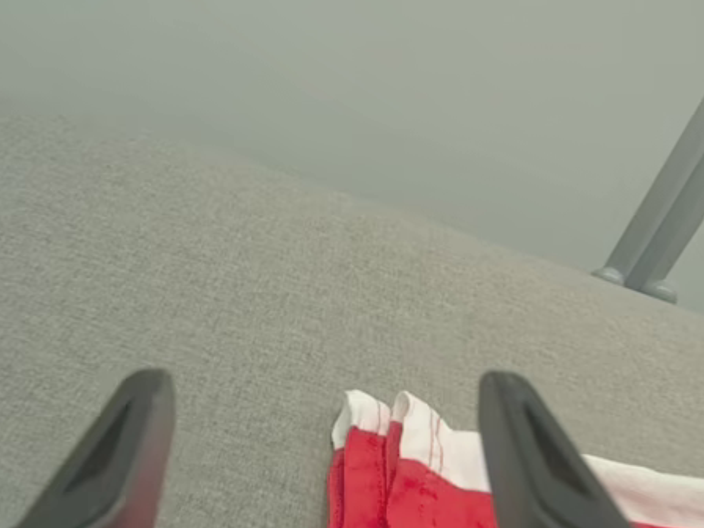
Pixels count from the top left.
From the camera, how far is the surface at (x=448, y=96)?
68.1 centimetres

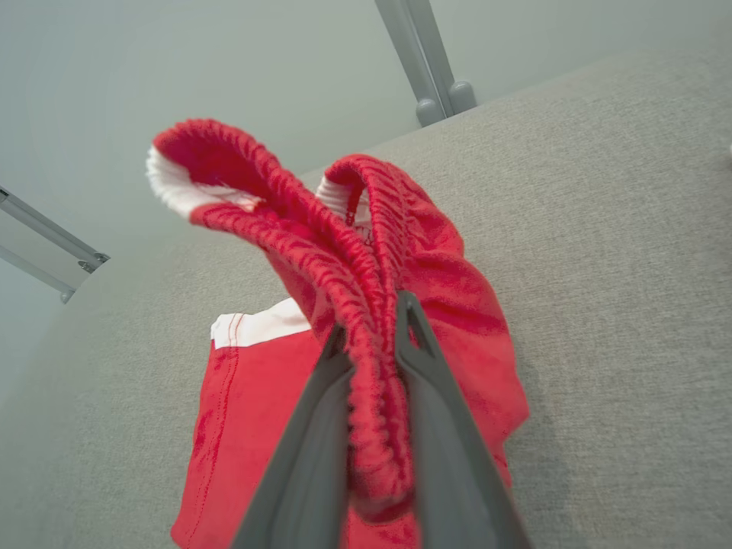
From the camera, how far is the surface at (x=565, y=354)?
18.5 centimetres

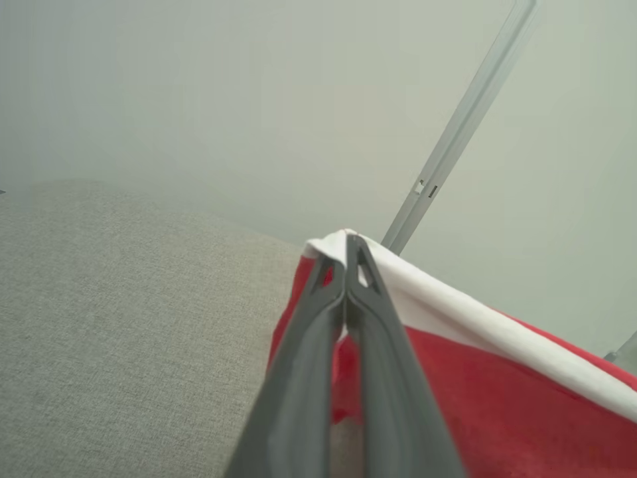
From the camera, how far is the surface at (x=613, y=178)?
74.1 centimetres

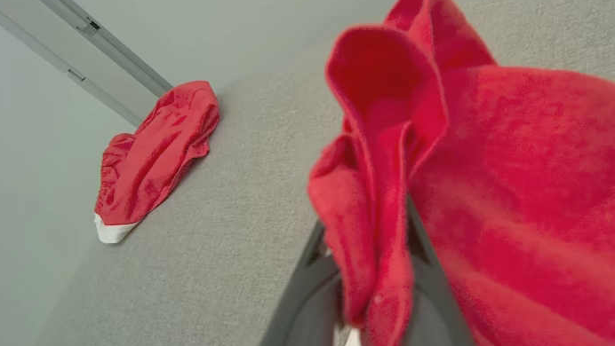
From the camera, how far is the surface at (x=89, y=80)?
96.8 centimetres

